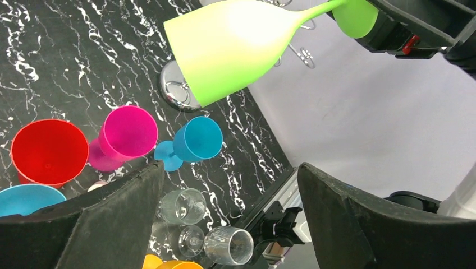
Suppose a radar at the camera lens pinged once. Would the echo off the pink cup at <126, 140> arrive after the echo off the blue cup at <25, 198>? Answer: yes
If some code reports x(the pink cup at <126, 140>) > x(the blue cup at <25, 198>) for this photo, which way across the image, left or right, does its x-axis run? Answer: right
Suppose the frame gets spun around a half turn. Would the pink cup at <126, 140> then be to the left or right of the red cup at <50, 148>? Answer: left
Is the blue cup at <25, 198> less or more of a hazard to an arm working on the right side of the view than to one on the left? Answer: less
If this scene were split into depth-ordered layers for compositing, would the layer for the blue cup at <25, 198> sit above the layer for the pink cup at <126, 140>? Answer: yes
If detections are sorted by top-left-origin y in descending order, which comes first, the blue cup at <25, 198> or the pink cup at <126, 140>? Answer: the blue cup
